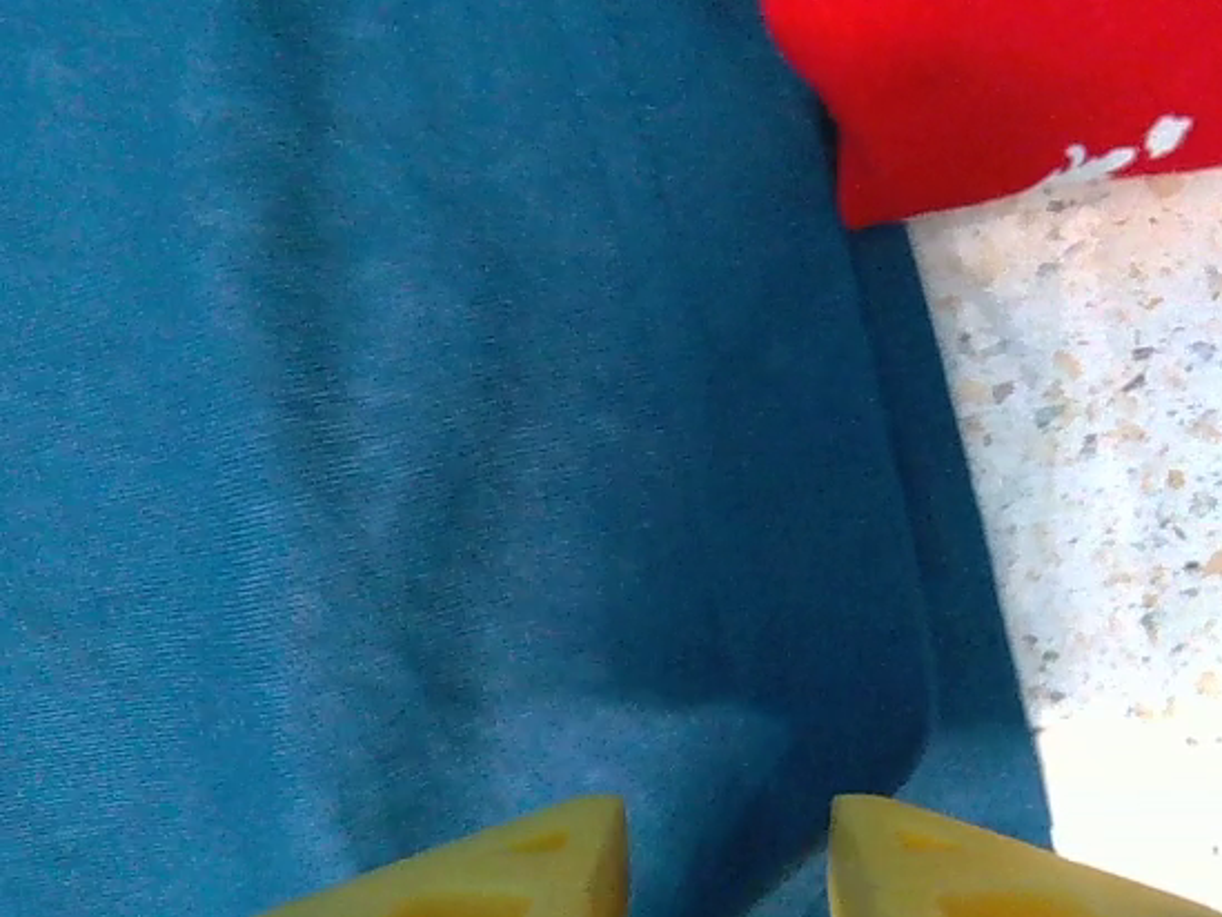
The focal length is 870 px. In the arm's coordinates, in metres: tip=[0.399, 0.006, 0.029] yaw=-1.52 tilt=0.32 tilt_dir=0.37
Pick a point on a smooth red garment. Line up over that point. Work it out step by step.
Smooth red garment: at (971, 83)
Where the gripper would land: (740, 775)
Gap right in the picture ≈ 0.023 m
Gap up in the picture ≈ 0.075 m
Picture right, in the arm's axes = (cos(yaw), sin(yaw)) = (cos(-1.52), sin(-1.52)) = (0.051, -0.999)
Picture up, in the arm's axes = (-sin(yaw), cos(yaw)) = (0.999, 0.051)
Move = gap right × picture right + gap up × picture up = 0.023 × (0.051, -0.999) + 0.075 × (0.999, 0.051) = (0.076, -0.019) m
New position = tip + move = (0.399, 0.006) + (0.076, -0.019) = (0.475, -0.013) m
Distance to move = √(0.076² + (-0.019)²) = 0.078 m
Lined up to begin with (within 0.02 m)? 0.078 ≥ 0.02, so no
